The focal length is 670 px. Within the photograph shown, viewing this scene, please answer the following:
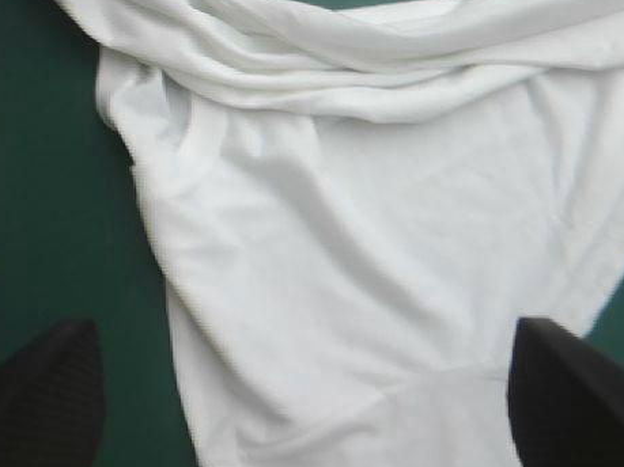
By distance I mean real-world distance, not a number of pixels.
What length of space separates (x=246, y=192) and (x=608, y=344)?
0.243 m

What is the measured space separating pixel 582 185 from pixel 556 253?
5.2 centimetres

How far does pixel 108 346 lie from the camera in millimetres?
395

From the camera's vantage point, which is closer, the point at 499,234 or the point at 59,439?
the point at 59,439

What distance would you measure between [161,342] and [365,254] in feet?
0.440

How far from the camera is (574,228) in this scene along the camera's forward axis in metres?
0.443

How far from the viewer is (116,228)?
1.351ft

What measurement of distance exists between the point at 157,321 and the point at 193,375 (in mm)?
39

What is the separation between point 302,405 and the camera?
39.8 centimetres

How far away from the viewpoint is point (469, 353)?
0.416 metres

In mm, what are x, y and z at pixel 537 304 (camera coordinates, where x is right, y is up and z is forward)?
(140, -44, 427)

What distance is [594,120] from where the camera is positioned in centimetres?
46.5

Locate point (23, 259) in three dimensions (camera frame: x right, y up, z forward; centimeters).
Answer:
(-17.1, -1.5, 40.2)

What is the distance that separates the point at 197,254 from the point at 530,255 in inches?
8.31

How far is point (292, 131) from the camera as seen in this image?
43.8 centimetres

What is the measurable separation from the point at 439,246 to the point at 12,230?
10.34 inches

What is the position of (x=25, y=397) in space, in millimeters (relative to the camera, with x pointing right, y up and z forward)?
(-38, -22, 92)

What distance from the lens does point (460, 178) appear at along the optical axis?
44.4 cm

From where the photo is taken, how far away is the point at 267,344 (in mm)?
404

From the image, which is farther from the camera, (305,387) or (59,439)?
(305,387)
